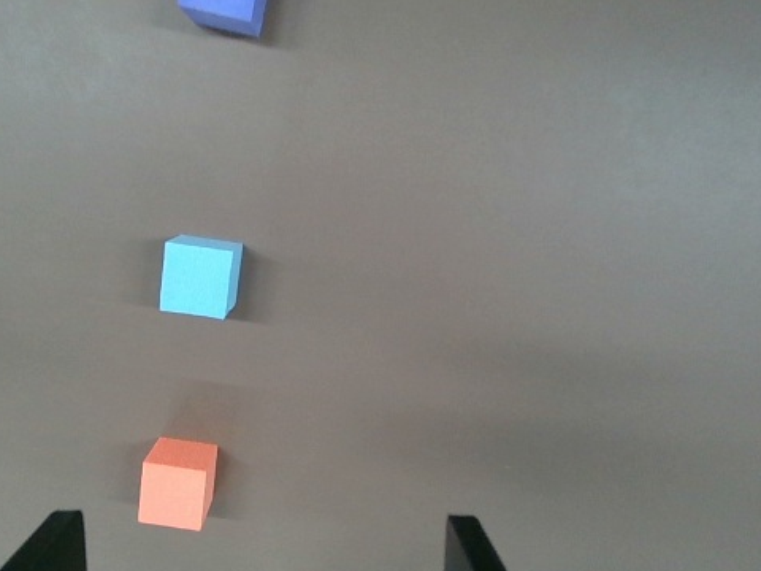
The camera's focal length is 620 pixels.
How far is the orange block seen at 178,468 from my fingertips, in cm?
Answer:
43
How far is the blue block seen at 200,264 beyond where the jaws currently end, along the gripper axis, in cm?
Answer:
37
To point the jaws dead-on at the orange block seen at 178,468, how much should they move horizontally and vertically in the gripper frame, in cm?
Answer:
left by 11 / down by 14
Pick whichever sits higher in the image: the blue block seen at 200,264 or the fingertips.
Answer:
the blue block seen at 200,264
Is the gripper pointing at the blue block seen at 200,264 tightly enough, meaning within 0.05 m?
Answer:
no
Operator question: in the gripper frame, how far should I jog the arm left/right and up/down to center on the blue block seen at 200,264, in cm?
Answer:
left by 8 / up by 5
